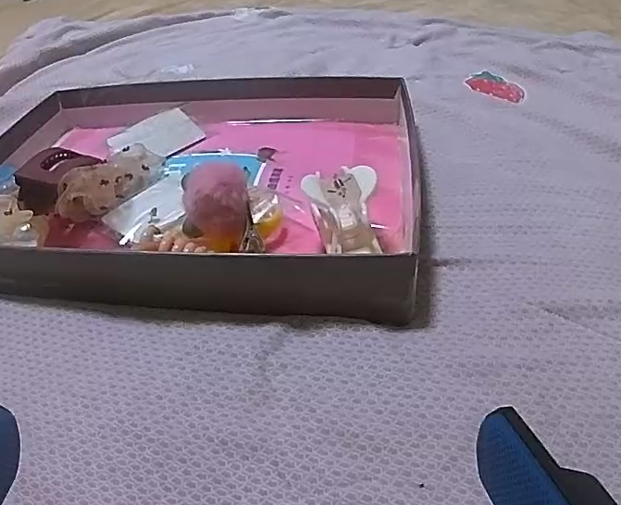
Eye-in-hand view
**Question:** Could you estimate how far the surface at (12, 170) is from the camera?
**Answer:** I'd estimate 36.4 cm.

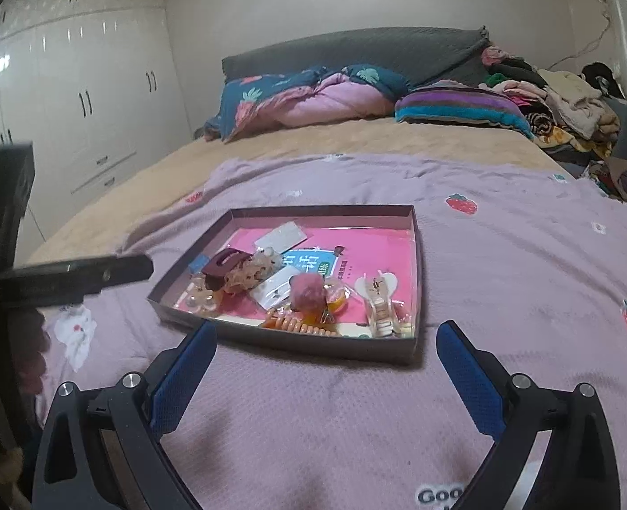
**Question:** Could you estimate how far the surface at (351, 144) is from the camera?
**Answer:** I'd estimate 81.3 cm.

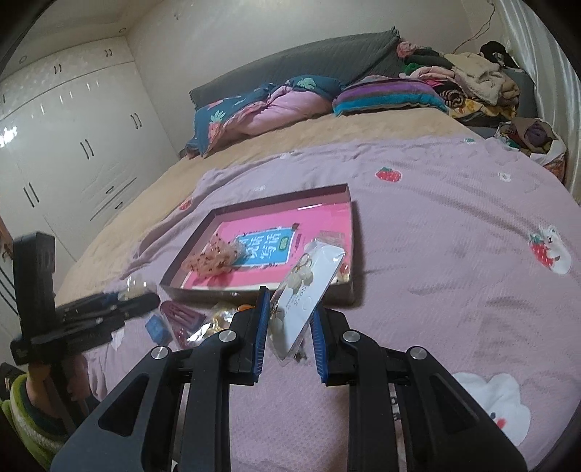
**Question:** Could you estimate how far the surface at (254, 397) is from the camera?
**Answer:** I'd estimate 18.7 cm.

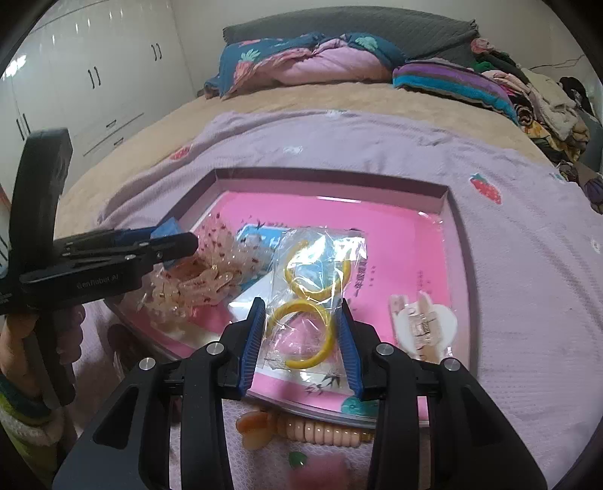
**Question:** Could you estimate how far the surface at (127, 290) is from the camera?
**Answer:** I'd estimate 10.3 cm.

